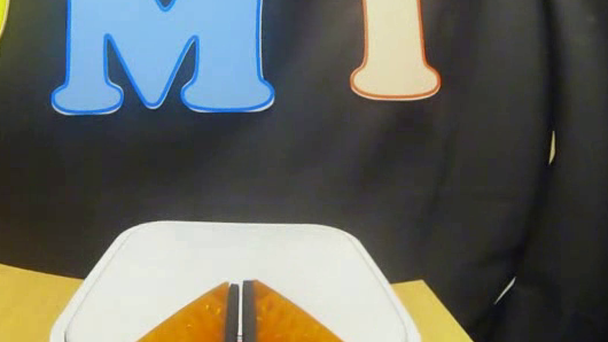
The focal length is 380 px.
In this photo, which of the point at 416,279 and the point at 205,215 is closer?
the point at 205,215

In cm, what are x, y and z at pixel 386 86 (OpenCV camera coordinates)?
(13.6, -15.0, 56.6)

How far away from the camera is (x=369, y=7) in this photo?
524 mm

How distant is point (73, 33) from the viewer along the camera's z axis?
1.375ft

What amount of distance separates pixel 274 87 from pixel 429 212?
384 millimetres

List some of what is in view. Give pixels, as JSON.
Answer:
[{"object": "white lid", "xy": [306, 258]}, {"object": "garbage bin", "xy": [156, 258]}]

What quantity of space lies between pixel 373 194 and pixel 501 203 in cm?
29.6

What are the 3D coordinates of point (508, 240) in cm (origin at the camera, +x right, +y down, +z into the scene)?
(45.2, 18.1, 69.3)

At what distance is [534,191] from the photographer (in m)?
0.665

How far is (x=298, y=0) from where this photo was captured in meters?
0.497

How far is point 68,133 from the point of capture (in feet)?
1.526

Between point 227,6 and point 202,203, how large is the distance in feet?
1.129

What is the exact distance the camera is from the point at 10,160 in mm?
450

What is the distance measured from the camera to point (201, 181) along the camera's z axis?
0.540 meters

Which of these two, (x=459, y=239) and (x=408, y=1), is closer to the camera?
(x=408, y=1)

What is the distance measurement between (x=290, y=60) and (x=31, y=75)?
1.336 ft

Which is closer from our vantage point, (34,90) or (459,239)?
(34,90)

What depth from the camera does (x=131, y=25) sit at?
1.445ft
